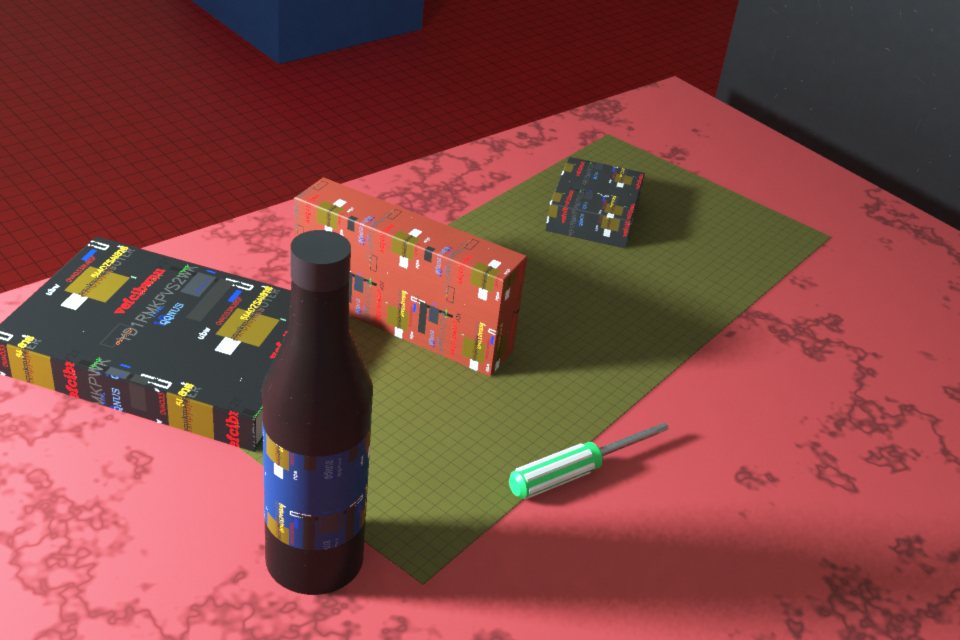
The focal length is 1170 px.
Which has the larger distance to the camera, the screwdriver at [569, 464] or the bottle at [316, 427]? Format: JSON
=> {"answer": "screwdriver"}
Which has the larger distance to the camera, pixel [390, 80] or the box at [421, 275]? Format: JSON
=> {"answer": "pixel [390, 80]"}
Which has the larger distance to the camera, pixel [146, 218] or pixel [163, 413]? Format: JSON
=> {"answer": "pixel [146, 218]"}
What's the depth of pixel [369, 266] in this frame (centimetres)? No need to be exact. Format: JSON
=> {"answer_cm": 88}
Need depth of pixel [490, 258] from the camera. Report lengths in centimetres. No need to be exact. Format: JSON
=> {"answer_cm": 84}
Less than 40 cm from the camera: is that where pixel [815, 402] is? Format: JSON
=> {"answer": false}
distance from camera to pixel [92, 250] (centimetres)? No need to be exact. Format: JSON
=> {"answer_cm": 90}
